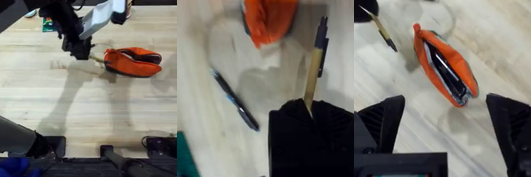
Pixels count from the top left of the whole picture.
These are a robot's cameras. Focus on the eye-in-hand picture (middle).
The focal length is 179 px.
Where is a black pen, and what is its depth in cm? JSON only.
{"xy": [234, 100], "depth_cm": 33.2}
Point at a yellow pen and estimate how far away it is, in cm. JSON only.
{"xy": [312, 78], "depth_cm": 18.8}
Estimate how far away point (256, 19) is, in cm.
22.1
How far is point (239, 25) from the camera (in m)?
0.301
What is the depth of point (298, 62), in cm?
30.9
